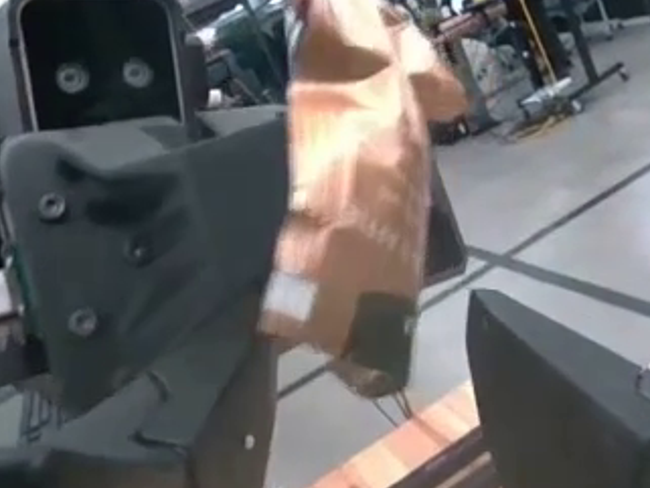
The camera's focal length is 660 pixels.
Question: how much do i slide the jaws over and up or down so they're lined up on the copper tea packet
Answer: 0.2cm left; 3.9cm up

